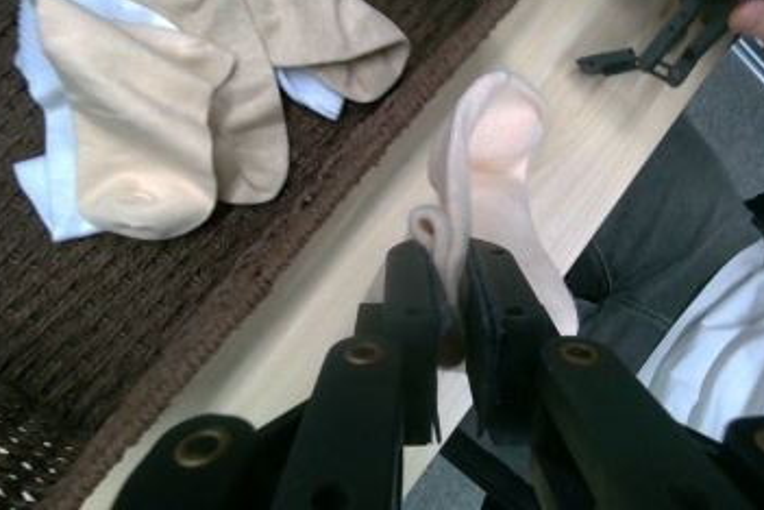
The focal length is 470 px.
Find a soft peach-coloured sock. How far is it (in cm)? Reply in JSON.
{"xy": [205, 9], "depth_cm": 26.8}
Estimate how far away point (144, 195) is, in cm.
26.5
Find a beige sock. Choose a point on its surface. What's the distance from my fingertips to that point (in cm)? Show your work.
Where the fingertips would meet: pixel (441, 280), depth ≈ 11.4 cm
Beige sock: pixel (142, 73), depth ≈ 23.7 cm
Ahead = object depth - fingertip depth = 23.7 - 11.4 = 12.3 cm
Right of the fingertips ≈ -14.0 cm
Down from the fingertips ≈ -9.6 cm
Distance = √(ahead² + right² + down²) = √(12.3² + (-14.0)² + (-9.6)²) = 21.0 cm
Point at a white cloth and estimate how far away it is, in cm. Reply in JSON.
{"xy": [758, 354], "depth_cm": 41.8}
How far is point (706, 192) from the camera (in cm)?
48.9
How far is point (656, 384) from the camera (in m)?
0.447
